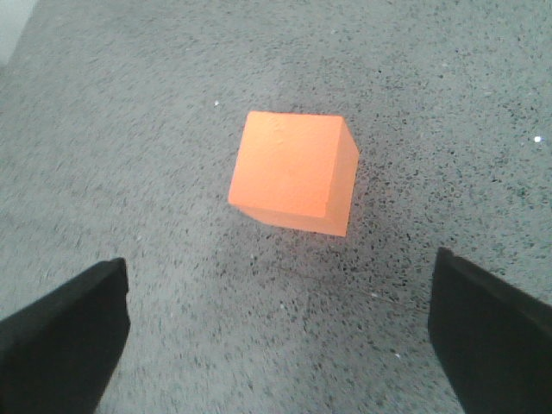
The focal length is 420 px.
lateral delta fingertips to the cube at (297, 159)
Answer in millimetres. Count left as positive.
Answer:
-14
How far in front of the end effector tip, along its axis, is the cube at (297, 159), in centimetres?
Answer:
12.7
